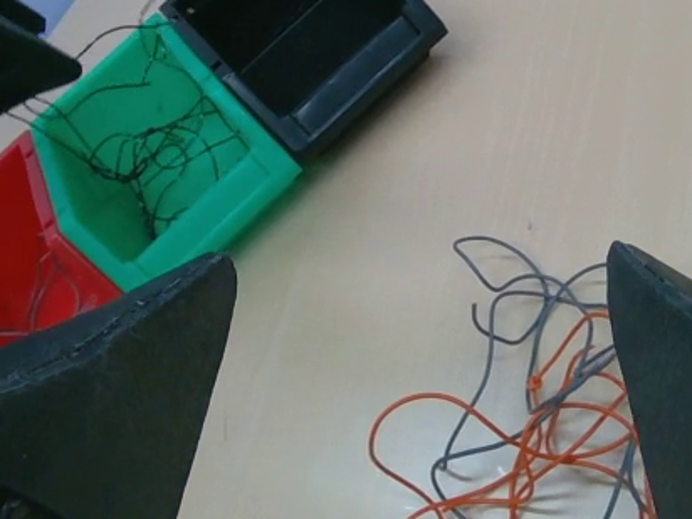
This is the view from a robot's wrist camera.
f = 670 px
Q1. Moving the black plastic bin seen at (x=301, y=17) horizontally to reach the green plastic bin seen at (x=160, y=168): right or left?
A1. left

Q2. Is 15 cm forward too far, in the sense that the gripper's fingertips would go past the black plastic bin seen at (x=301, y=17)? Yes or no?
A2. no

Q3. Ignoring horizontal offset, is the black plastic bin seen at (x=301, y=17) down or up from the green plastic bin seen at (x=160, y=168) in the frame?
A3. up

